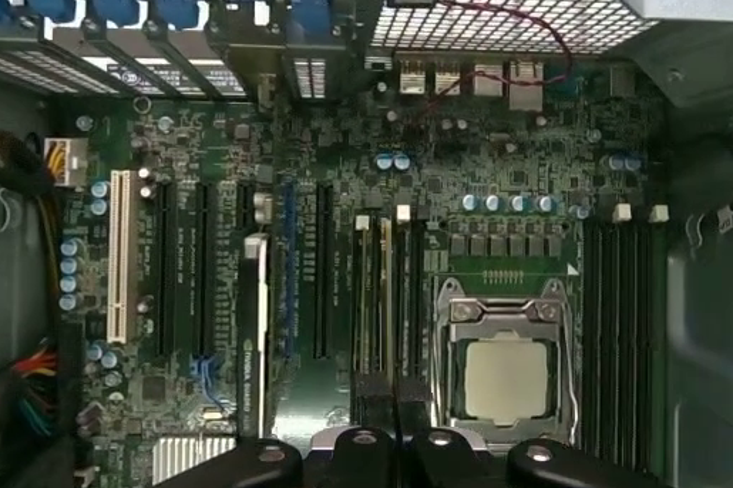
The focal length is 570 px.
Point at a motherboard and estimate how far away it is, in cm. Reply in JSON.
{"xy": [279, 251], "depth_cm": 24.4}
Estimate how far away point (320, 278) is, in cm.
28.7
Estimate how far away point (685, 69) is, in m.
0.235
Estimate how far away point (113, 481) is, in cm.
28.8
